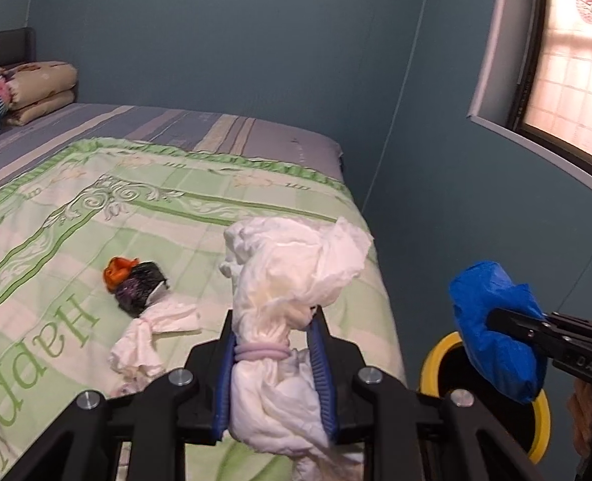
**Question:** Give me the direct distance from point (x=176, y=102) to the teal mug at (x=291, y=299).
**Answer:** Can't see any teal mug

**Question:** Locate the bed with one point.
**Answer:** (x=23, y=253)

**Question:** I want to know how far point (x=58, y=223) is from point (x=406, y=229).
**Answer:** About 125.6 centimetres

